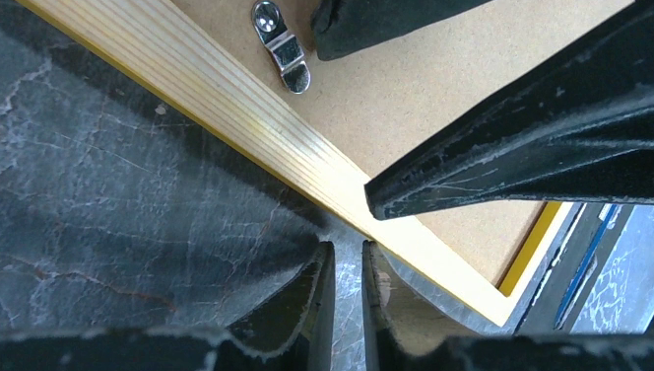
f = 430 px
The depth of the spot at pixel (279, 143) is 10.5 cm.
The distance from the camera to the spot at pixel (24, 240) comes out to 9.6 cm.
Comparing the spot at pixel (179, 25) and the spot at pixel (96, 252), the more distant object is the spot at pixel (96, 252).
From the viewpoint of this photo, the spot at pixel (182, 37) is 8.4 cm away.
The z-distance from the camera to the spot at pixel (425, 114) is 14.7 cm.
